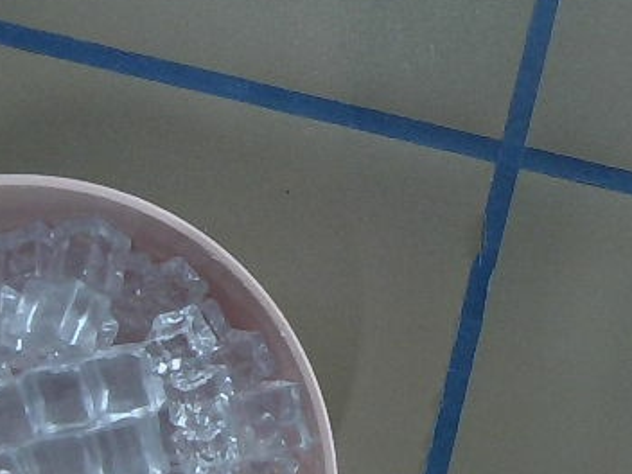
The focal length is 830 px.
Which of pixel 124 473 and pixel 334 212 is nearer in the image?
pixel 124 473

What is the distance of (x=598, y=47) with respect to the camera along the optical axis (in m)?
0.357

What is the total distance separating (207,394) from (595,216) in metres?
0.180

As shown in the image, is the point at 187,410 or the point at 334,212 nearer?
the point at 187,410

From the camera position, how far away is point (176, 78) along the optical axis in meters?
0.364

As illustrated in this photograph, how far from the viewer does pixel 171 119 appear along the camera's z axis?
36.3cm

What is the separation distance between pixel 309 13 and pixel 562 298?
0.165m

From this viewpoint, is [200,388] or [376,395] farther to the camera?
[376,395]

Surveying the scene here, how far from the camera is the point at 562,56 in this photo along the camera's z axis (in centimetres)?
35.8

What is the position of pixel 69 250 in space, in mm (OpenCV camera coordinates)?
(-88, 5, 301)

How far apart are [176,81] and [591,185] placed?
185 mm

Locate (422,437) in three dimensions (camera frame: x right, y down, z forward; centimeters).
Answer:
(4.6, 8.6, 35.1)

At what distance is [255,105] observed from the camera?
362 mm

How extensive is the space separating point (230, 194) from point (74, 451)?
0.123 meters

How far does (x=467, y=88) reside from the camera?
1.176 feet

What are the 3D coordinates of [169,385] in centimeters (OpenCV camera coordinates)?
(-5.2, 5.3, 30.0)

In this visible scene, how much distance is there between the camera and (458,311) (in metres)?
0.353

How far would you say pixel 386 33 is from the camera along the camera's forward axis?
0.361 m

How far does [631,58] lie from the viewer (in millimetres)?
356

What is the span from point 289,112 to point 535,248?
0.398ft

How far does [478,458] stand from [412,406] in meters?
0.036
